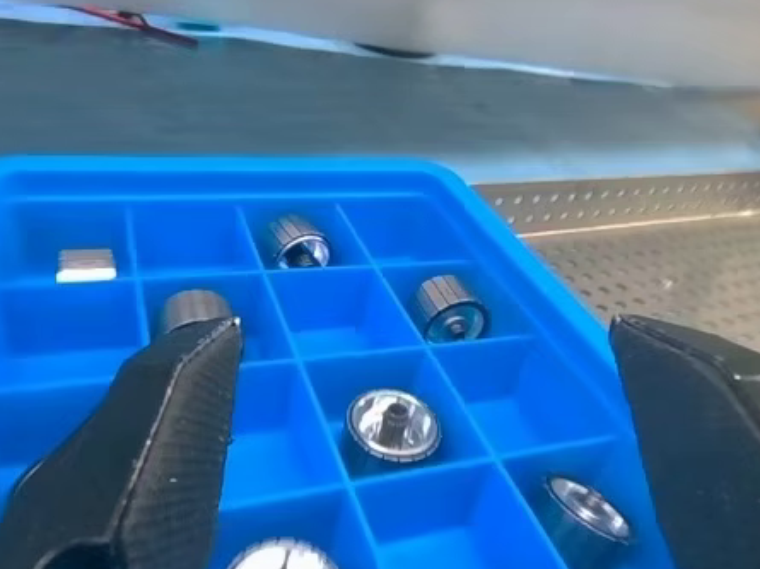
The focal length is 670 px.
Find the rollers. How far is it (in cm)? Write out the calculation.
Location: (391, 424)
Edge pixels: (347, 428), (439, 428)
Apparent size = 439 - 347 = 92 px
True size ≈ 3.2 cm
Distance = focal length · true size / apparent size = 670 · 3.2 / 92 = 23.3 cm
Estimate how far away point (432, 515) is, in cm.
21.3
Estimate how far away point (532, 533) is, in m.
0.195
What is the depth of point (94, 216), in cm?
27.7
